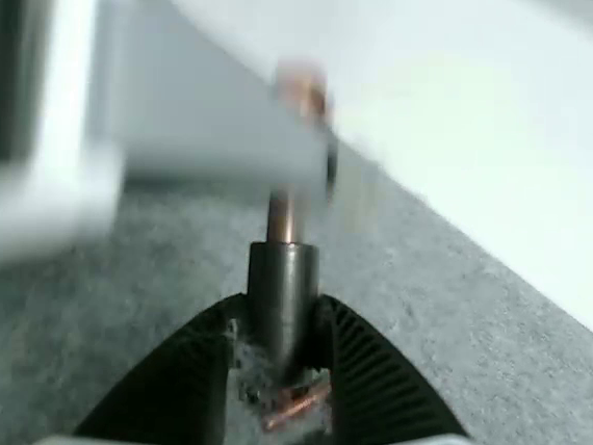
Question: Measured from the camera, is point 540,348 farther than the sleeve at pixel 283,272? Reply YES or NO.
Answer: YES.

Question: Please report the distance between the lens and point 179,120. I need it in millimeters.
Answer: 70mm.

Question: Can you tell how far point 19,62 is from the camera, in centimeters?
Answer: 5.6cm.

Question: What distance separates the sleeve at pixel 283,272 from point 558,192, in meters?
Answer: 0.393m.

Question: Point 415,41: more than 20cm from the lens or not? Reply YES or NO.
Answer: YES.

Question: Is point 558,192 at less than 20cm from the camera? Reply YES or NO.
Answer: NO.

